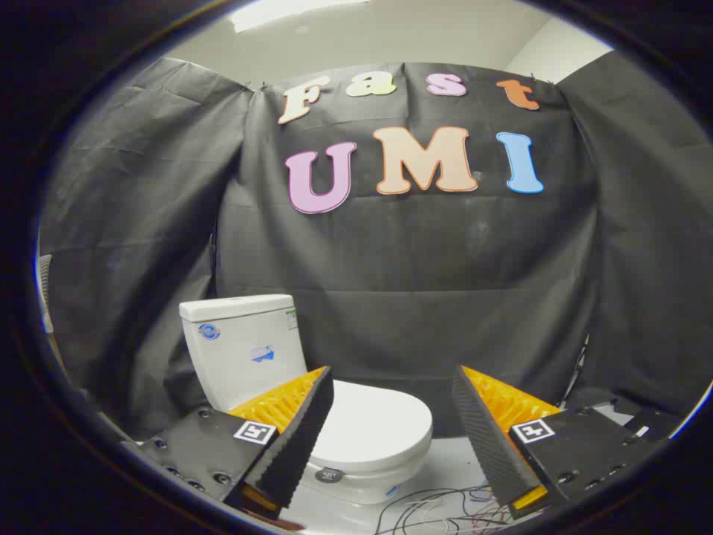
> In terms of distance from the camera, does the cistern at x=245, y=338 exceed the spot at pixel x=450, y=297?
No
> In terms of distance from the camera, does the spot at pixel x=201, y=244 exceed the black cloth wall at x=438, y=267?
Yes
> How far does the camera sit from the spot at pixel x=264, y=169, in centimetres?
91.3 cm
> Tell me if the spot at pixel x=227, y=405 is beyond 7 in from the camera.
Yes
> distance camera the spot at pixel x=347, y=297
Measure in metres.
0.805 m
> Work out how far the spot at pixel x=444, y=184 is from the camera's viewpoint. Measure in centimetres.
69.9 cm
